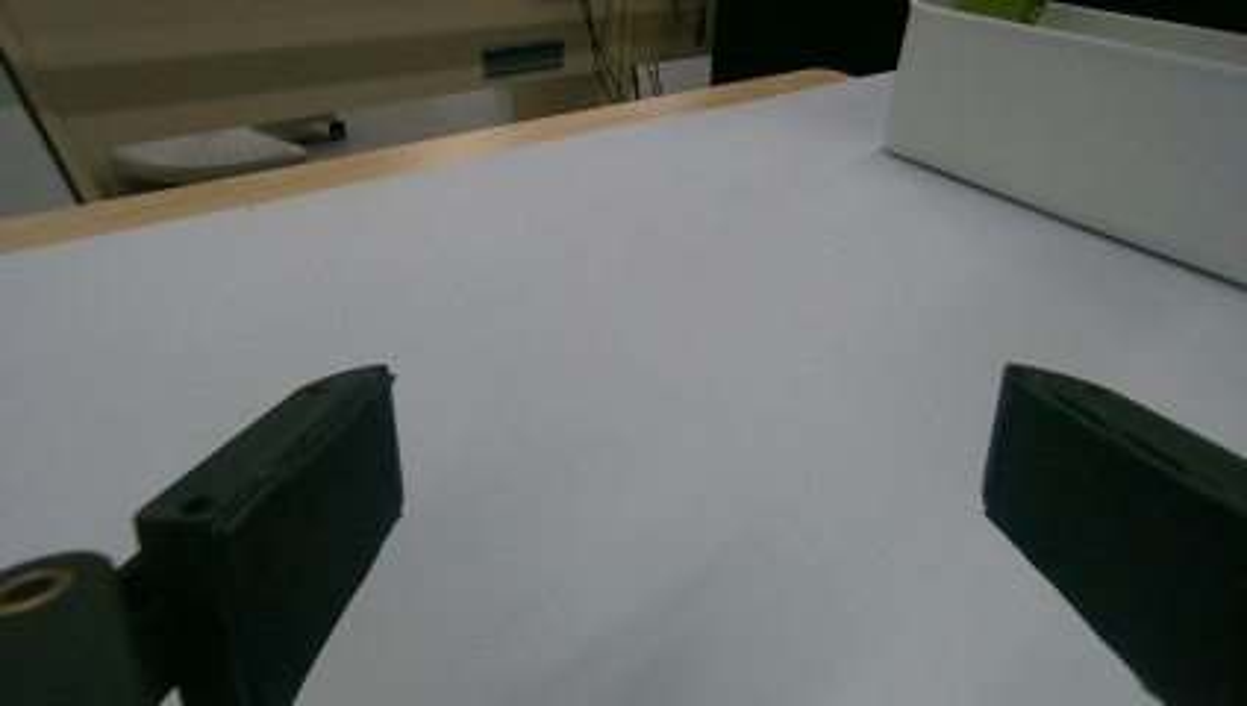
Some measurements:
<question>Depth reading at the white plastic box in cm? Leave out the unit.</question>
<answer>32.7</answer>
